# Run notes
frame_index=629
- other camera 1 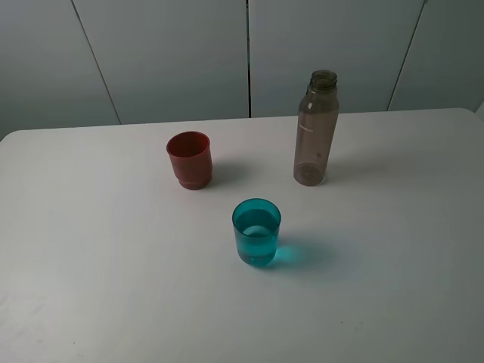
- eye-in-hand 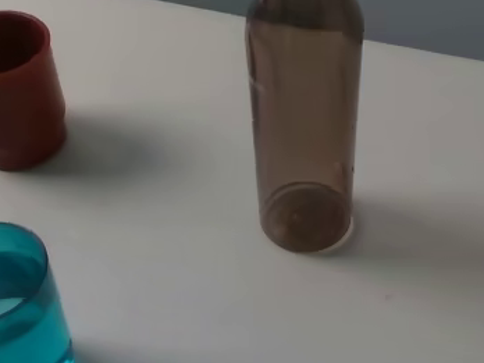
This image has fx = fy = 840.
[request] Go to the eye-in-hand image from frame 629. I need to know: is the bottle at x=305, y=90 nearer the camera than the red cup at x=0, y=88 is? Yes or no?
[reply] yes
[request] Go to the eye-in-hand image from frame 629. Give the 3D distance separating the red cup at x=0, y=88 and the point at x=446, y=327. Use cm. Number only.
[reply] 32.7
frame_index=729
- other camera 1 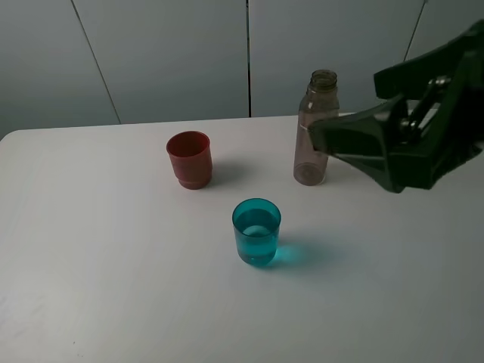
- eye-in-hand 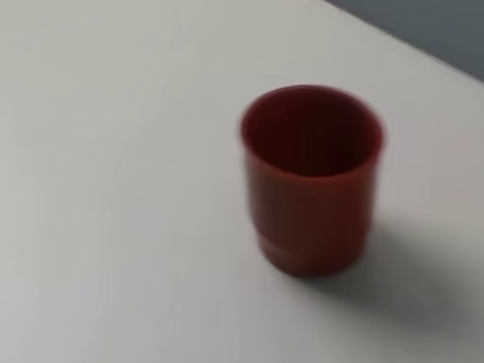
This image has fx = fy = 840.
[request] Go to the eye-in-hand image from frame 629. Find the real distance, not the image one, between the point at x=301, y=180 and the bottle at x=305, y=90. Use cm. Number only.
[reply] 7.2
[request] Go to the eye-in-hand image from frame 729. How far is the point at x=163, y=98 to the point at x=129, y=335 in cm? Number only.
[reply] 20.6
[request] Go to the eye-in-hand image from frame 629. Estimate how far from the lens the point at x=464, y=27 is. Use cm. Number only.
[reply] 82.3
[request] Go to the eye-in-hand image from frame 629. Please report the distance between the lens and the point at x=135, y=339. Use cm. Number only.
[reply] 51.1
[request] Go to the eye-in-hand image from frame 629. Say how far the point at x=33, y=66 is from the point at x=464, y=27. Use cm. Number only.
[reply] 43.7
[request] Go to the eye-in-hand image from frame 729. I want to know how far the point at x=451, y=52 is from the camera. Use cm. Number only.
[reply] 84.2
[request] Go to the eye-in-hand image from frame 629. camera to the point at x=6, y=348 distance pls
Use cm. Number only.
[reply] 43.0
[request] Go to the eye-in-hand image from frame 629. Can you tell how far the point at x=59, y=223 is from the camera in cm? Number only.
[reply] 57.9
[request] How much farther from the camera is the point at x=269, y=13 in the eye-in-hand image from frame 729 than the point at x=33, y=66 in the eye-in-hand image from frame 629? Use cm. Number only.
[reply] 12.1
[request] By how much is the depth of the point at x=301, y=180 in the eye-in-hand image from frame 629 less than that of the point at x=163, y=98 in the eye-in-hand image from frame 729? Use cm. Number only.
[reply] 10.6
